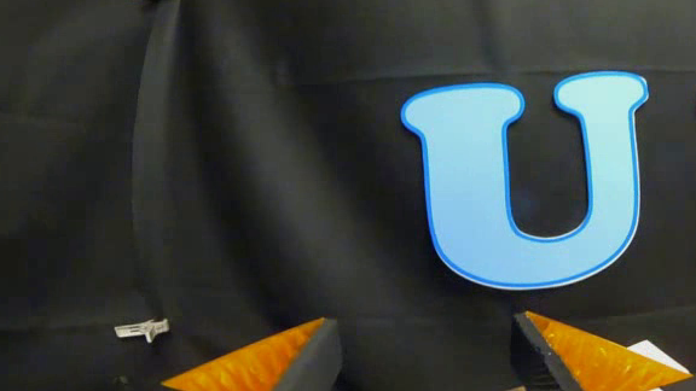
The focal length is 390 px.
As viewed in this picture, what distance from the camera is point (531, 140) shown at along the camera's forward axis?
0.436m

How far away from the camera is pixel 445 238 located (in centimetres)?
48.7

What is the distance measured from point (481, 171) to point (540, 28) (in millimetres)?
234

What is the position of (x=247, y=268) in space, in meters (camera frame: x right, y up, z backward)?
(-0.167, -0.138, -0.611)

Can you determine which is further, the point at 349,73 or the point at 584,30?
the point at 349,73

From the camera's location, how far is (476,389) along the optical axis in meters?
0.489

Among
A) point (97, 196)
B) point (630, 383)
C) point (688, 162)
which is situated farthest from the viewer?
point (97, 196)

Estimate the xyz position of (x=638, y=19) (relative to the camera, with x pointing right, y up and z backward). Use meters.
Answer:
(0.383, 0.257, -0.355)

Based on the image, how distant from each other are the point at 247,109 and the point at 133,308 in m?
0.468

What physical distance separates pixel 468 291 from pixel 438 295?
1.62 inches

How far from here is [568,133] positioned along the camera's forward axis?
416 millimetres

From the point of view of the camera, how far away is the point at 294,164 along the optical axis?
0.563 metres

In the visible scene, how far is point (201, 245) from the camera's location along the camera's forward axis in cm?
64.2

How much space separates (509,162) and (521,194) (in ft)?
0.163

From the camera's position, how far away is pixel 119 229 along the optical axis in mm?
616

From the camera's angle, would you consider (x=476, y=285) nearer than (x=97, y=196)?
Yes

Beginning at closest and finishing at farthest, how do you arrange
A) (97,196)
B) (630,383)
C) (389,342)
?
(630,383) → (389,342) → (97,196)

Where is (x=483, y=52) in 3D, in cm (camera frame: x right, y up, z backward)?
(17.4, 21.0, -44.6)

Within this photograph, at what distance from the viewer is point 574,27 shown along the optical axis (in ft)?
1.295

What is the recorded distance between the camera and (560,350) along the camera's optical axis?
0.105m

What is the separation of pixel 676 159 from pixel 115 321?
0.924 metres

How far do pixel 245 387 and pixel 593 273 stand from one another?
46.8cm
